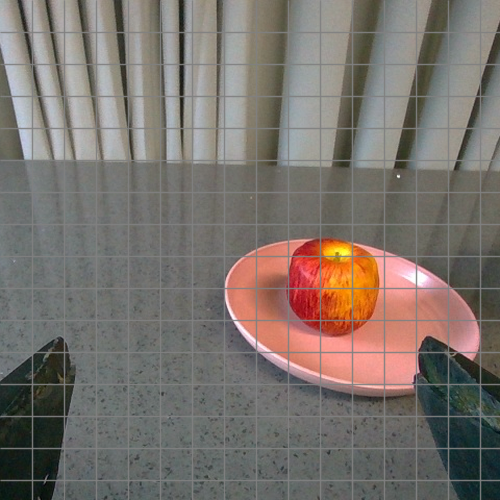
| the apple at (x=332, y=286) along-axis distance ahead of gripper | 7 inches |
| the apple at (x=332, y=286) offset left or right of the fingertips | right by 3 inches |
